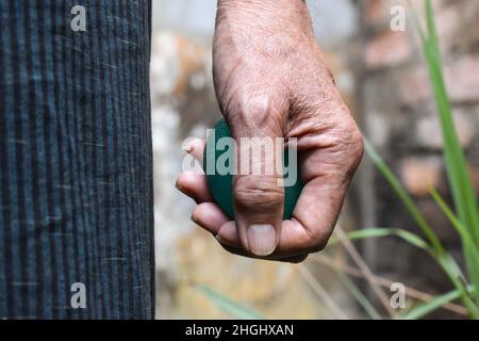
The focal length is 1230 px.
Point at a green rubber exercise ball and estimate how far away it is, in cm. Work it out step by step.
Location: (227, 179)
Edges: (203, 155), (294, 208)
Span in pixels = √((294 - 203)² + (208 - 155)²) = 105 px
True span ≈ 4.9 cm
Distance from the camera = focal length · true span / span in pixels = 1230 · 4.9 / 105 = 57.4 cm
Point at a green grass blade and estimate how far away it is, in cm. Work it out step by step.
Location: (426, 229)
Edges: (366, 140), (477, 314)
Span in pixels = √((477 - 366)² + (314 - 140)²) = 206 px
True span ≈ 12.0 cm
Distance from the camera = focal length · true span / span in pixels = 1230 · 12.0 / 206 = 71.7 cm
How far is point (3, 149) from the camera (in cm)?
46.9
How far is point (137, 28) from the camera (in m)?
0.526
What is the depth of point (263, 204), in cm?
53.7
